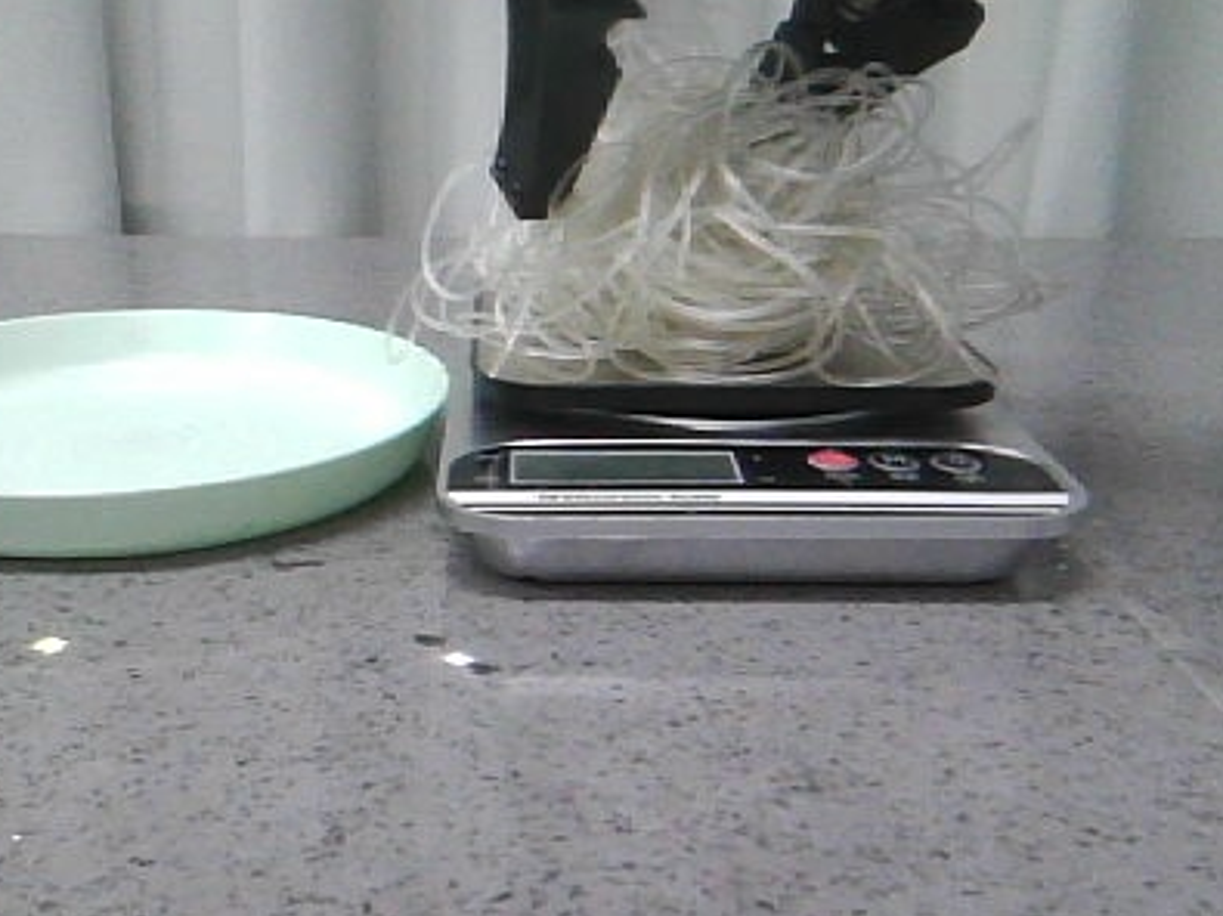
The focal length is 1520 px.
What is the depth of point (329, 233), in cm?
77.0
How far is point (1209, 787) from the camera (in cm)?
27.3
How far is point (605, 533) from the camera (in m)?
0.333
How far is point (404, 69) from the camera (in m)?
0.810
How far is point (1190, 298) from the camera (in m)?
0.841
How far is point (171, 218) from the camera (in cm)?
81.7
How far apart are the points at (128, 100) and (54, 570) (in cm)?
52.8
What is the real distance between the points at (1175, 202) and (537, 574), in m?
0.634
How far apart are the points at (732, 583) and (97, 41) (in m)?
0.553
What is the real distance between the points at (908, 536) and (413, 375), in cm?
18.9
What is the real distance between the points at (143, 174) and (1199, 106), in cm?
56.2
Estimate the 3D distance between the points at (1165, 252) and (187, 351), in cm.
57.8
